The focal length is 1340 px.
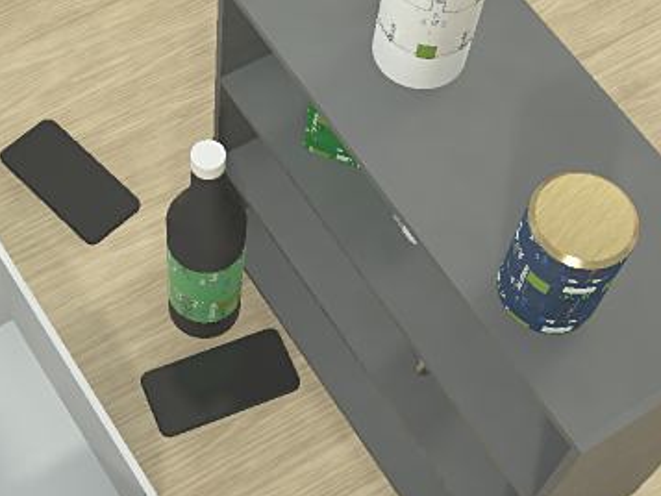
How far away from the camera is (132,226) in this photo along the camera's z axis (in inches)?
57.24

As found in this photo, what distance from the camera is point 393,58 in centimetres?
104.2

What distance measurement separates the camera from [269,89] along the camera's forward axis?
1.21 meters

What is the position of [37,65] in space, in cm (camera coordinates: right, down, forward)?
(-33.9, -21.2, 154.2)

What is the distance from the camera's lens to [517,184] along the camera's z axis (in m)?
1.03

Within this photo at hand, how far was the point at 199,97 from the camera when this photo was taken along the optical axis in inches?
60.70

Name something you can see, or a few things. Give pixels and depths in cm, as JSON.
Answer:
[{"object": "bottle", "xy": [206, 248], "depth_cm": 123.1}, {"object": "phone", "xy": [71, 182], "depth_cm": 146.3}, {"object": "can", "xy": [567, 252], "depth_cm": 87.7}]

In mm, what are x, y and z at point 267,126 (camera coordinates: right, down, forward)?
(-56, -108, 1195)

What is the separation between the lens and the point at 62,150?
1481 millimetres

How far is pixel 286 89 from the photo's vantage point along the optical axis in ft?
3.99

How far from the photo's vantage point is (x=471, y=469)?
1.21m
